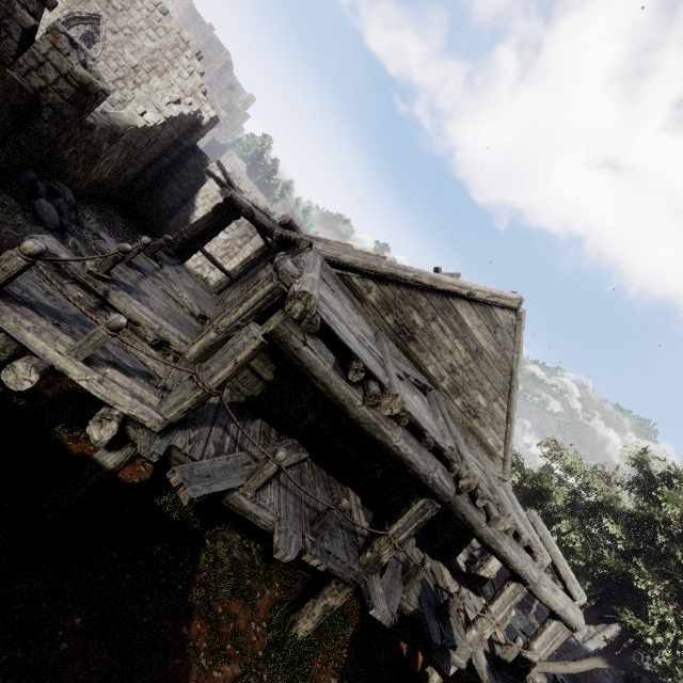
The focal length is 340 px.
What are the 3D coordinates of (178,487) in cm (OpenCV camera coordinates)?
(-200, 179, 419)

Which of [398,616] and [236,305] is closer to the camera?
[236,305]

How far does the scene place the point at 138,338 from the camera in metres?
5.86

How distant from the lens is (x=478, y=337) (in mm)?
8344

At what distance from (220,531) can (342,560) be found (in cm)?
289

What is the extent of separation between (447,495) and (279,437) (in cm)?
350

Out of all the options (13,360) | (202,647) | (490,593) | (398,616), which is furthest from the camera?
(490,593)

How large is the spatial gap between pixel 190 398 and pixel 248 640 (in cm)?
456

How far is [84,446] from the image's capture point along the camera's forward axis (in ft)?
20.2

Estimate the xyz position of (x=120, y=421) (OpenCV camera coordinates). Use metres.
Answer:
(-2.70, 0.97, 4.16)

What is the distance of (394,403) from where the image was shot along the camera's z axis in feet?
18.2

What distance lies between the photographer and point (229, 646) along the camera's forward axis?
18.0ft

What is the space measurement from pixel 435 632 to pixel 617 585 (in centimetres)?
1065

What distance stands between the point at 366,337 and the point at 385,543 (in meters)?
3.79

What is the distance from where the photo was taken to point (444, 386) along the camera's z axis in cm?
862

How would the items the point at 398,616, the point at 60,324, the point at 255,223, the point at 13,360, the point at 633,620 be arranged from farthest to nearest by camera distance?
the point at 633,620 > the point at 255,223 > the point at 398,616 > the point at 13,360 > the point at 60,324

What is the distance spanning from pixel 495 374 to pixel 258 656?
7608mm

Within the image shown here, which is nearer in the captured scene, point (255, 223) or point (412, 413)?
point (412, 413)

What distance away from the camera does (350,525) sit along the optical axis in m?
7.00

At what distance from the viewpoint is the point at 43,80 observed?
967cm

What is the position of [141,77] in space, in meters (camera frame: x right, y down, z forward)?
(-10.46, -13.81, 17.86)

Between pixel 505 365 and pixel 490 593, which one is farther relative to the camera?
pixel 490 593

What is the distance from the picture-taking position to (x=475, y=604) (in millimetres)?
10148
